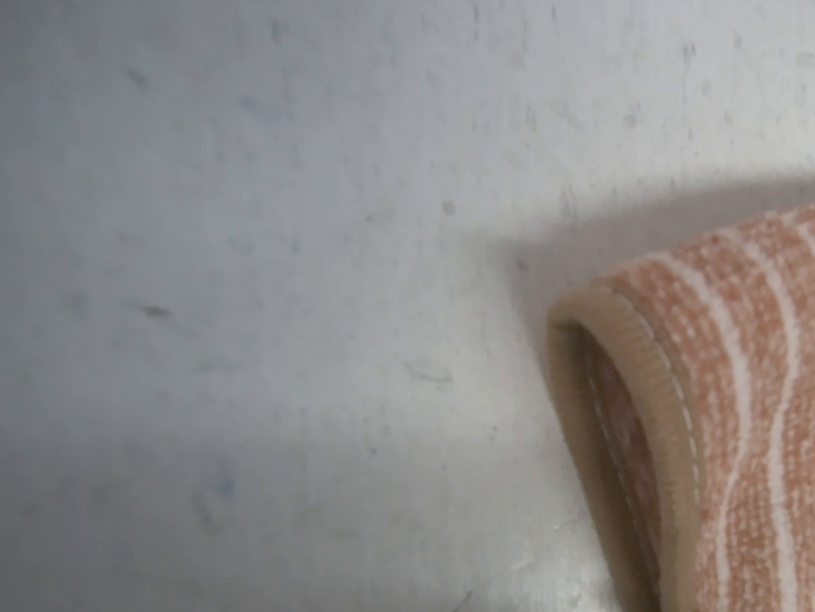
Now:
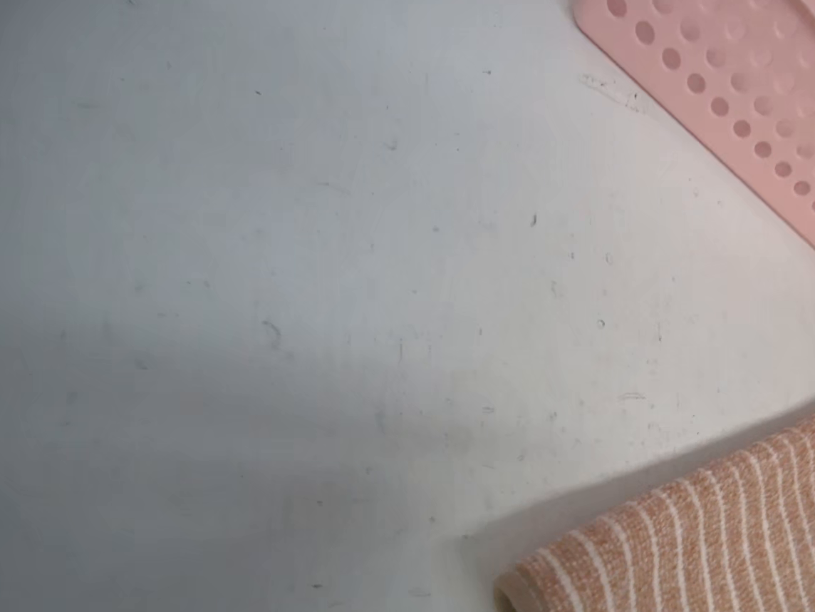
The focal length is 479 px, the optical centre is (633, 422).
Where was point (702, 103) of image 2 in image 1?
out of view
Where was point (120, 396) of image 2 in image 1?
out of view
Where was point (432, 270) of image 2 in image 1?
out of view
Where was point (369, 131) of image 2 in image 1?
out of view
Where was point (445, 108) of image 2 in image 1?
out of view
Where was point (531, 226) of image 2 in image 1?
out of view
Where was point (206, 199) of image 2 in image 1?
out of view
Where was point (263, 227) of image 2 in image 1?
out of view
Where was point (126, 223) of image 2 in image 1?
out of view
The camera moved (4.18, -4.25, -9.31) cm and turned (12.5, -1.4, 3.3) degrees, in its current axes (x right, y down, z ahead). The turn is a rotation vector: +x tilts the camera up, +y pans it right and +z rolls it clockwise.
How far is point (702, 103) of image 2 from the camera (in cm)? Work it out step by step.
Match in image 1: out of view, so can't triangulate
Estimated depth ≈ 23.8 cm
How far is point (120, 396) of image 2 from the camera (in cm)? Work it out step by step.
Match in image 1: out of view, so can't triangulate
Estimated depth ≈ 13.1 cm
